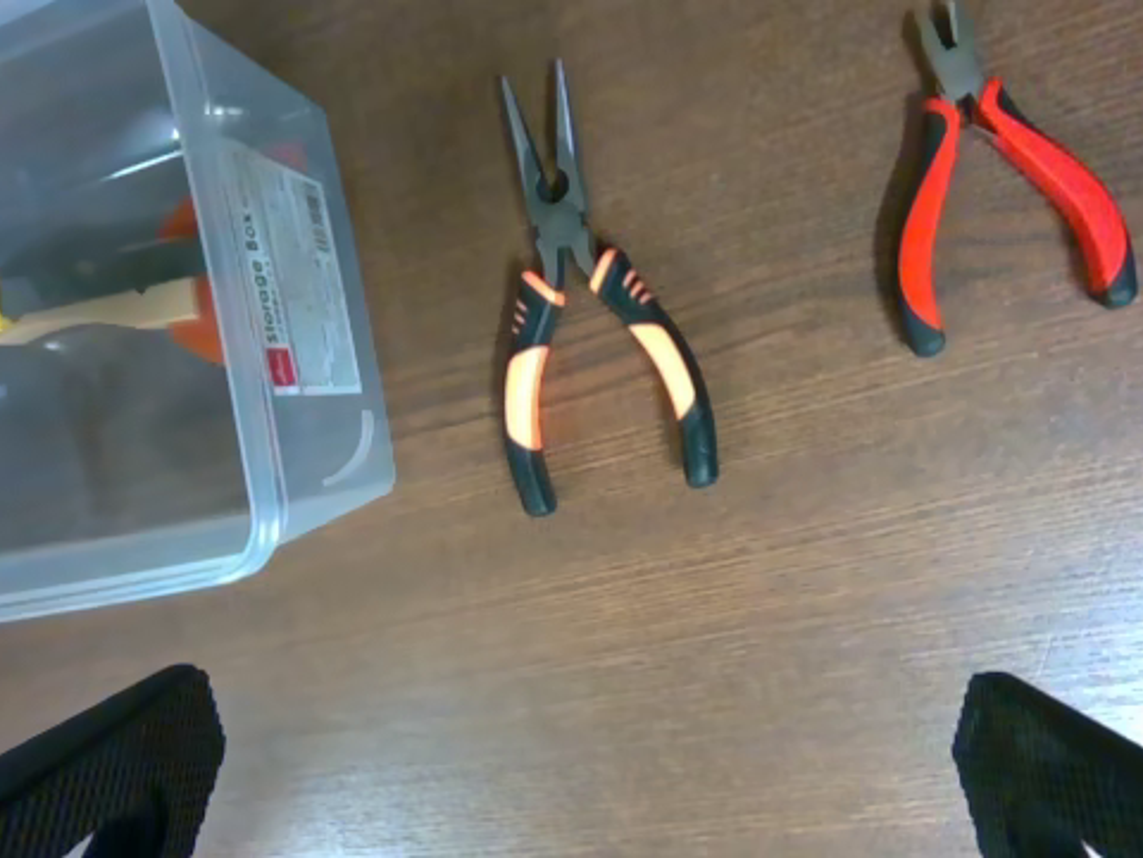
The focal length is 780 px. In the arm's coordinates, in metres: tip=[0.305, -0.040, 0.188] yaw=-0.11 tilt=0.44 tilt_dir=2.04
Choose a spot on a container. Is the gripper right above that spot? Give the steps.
Container: pixel (86, 468)
Going straight down, the gripper lands at: (723, 489)
Gap right in the picture ≈ -0.297 m
Gap up in the picture ≈ -0.003 m
Picture right, in the arm's axes = (cos(yaw), sin(yaw)) = (cos(-0.11), sin(-0.11)) = (0.994, -0.110)
Picture up, in the arm's axes = (-sin(yaw), cos(yaw)) = (0.110, 0.994)
Move = gap right * picture right + gap up * picture up = -0.297 * (0.994, -0.110) + (-0.003) * (0.110, 0.994) = (-0.296, 0.030) m
Target = tip + move = (0.305, -0.040) + (-0.296, 0.030) = (0.009, -0.010) m
Length of the move = sqrt((-0.296)^2 + 0.030^2) = 0.298 m
Lined up (within 0.02 m)? 0.298 >= 0.02, so no
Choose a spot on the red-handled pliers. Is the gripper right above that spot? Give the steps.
Red-handled pliers: pixel (970, 94)
Going straight down, the gripper lands at: (723, 489)
Gap right in the picture ≈ 0.079 m
Gap up in the picture ≈ 0.132 m
Picture right, in the arm's axes = (cos(yaw), sin(yaw)) = (cos(-0.11), sin(-0.11)) = (0.994, -0.110)
Picture up, in the arm's axes = (-sin(yaw), cos(yaw)) = (0.110, 0.994)
Move = gap right * picture right + gap up * picture up = 0.079 * (0.994, -0.110) + 0.132 * (0.110, 0.994) = (0.093, 0.123) m
Target = tip + move = (0.305, -0.040) + (0.093, 0.123) = (0.398, 0.083) m
Length of the move = sqrt(0.093^2 + 0.123^2) = 0.154 m
Lined up (within 0.02 m)? 0.154 >= 0.02, so no
